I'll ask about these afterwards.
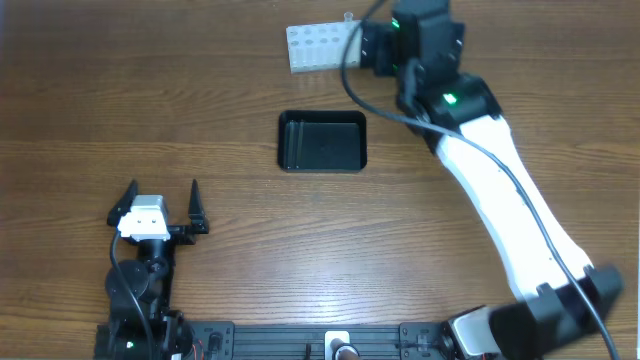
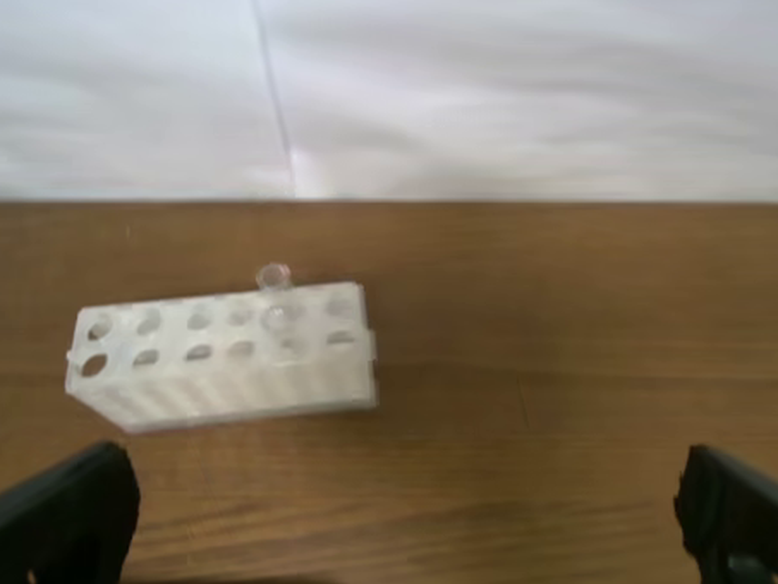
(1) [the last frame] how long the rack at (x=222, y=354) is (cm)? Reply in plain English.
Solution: Approximately 18.4 centimetres.
